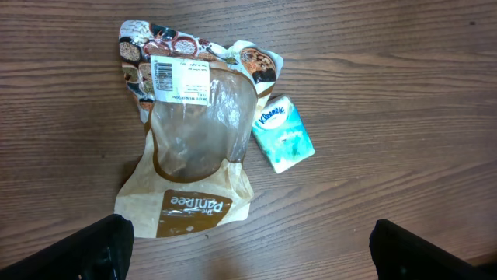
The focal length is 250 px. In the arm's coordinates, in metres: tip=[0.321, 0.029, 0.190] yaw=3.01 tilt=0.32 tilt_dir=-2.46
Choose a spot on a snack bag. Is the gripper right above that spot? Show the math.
Snack bag: pixel (199, 84)
Going straight down, the gripper lands at: (213, 139)
Error right in the picture ~ -0.012 m
Error up in the picture ~ 0.053 m
Picture right, in the arm's axes = (cos(yaw), sin(yaw)) = (cos(3.01), sin(3.01)) = (-0.991, 0.131)
Picture up, in the arm's axes = (-sin(yaw), cos(yaw)) = (-0.131, -0.991)
Move = error right * picture right + error up * picture up = -0.012 * (-0.991, 0.131) + 0.053 * (-0.131, -0.991) = (0.005, -0.054) m
Goal = tip + move = (0.321, 0.029) + (0.005, -0.054) = (0.326, -0.025) m
Length of the move = sqrt(0.005**2 + (-0.054)**2) = 0.054 m
Lined up (within 0.02 m)? 0.054 >= 0.02, so no
